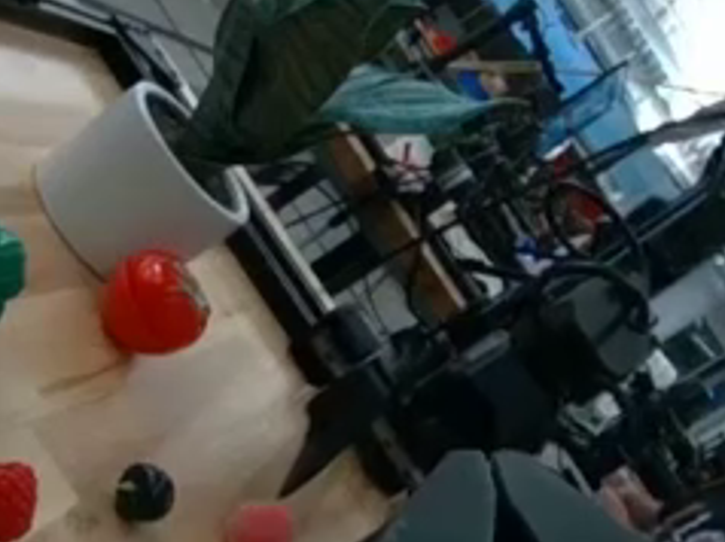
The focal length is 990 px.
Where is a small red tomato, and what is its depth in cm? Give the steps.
Location: (153, 302)
Endpoints: (105, 301), (205, 301)
Size in pixels = 205 - 105 = 100 px
Real size ≈ 5.0 cm
Depth = focal length * real size / size in pixels = 990 * 5.0 / 100 = 49.5 cm
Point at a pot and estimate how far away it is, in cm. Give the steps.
Location: (126, 202)
Endpoints: (87, 125), (193, 258)
Size in pixels = sqrt((193 - 87)^2 + (258 - 125)^2) = 170 px
Real size ≈ 9.0 cm
Depth = focal length * real size / size in pixels = 990 * 9.0 / 170 = 52.4 cm
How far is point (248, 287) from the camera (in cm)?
76.2
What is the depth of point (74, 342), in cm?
47.1
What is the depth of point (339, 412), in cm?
54.8
